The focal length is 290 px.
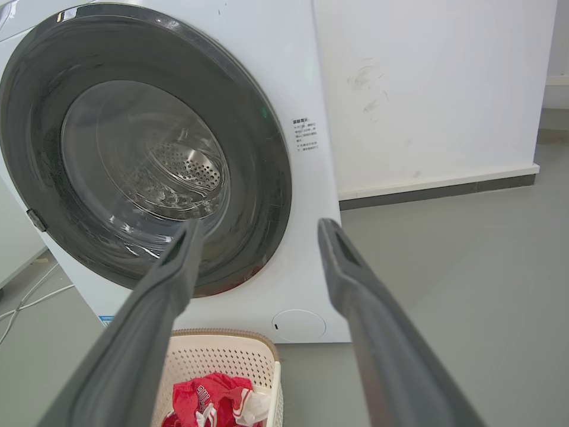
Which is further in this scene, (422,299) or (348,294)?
(422,299)

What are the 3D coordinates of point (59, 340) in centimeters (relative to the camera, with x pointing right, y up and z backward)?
(-69.5, -39.5, -82.6)

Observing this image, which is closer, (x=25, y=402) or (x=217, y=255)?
(x=217, y=255)

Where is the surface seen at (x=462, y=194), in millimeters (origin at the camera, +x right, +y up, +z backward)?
(613, 66, -1077)

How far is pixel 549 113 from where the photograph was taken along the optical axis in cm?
137.6

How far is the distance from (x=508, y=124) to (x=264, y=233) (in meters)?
0.931

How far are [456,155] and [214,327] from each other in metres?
0.919

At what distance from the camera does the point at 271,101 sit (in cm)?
39.0

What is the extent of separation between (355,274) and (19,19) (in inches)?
21.69

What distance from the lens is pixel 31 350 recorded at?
812mm

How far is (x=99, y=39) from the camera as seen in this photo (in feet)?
1.094

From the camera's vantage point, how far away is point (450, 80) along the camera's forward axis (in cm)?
89.9

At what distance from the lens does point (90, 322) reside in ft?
2.839

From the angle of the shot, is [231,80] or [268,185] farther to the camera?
[268,185]

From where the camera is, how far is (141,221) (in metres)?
0.573

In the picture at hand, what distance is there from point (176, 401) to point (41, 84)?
59.6cm

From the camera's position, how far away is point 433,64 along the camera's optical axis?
880 millimetres

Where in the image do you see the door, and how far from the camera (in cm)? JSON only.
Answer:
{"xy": [31, 118], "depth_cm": 40.2}
